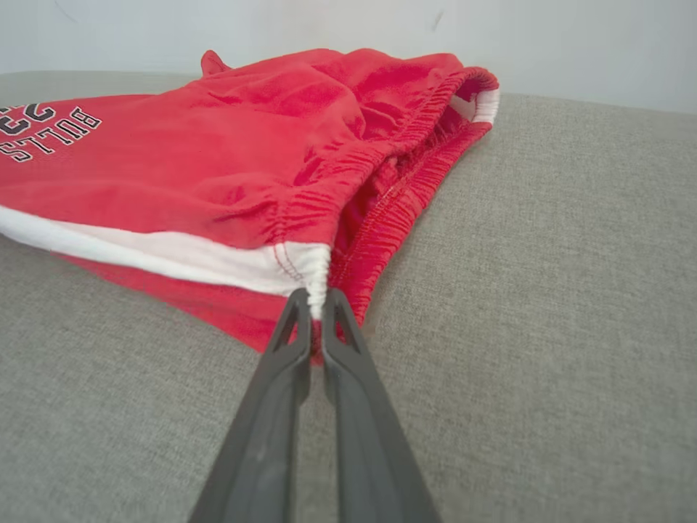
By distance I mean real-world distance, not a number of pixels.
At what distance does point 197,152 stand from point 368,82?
113 mm

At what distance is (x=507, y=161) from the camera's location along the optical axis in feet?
0.634

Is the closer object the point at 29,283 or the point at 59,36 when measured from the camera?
the point at 29,283

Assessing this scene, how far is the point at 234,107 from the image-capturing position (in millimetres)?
226

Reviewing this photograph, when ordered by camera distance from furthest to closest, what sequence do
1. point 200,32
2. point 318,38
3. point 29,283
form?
point 200,32 > point 318,38 > point 29,283

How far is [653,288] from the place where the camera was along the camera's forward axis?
5.47 inches

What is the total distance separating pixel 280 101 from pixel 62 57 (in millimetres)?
632

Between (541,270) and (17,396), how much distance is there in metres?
0.210

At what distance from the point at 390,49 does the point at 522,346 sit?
1.246 ft

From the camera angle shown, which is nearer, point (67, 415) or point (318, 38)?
point (67, 415)

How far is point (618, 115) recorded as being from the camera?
9.03 inches

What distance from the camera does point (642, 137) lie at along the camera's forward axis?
0.683 feet

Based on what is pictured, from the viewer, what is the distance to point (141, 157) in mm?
186

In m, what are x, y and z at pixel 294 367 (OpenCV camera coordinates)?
(-0.011, 0.022, 0.072)

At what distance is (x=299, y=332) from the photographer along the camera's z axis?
3.30 inches

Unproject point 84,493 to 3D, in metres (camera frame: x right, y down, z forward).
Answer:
(-0.085, 0.075, 0.106)

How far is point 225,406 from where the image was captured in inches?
4.67

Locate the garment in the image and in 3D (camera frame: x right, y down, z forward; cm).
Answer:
(212, 159), at (-7.2, -5.4, 18.4)
